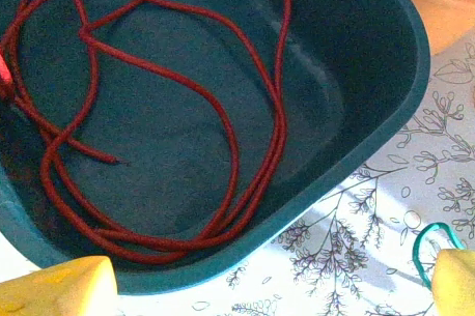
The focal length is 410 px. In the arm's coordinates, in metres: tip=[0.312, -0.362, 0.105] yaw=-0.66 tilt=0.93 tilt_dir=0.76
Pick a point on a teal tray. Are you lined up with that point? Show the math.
Teal tray: at (358, 60)
Where the gripper would land, going straight down: (234, 298)
Offset right in the image ≈ 0.053 m
Offset up in the image ≈ 0.102 m
Image right, in the arm's axes = (cos(yaw), sin(yaw)) = (cos(-0.66), sin(-0.66)) = (0.790, -0.613)
Image up, in the arm's axes = (-sin(yaw), cos(yaw)) = (0.613, 0.790)
Move = offset right × image right + offset up × image up = 0.053 × (0.790, -0.613) + 0.102 × (0.613, 0.790) = (0.104, 0.048) m
Target = tip + move = (0.312, -0.362) + (0.104, 0.048) = (0.416, -0.314) m
Length of the move = √(0.104² + 0.048²) = 0.115 m
Lined up (within 0.02 m)? 0.115 ≥ 0.02, so no
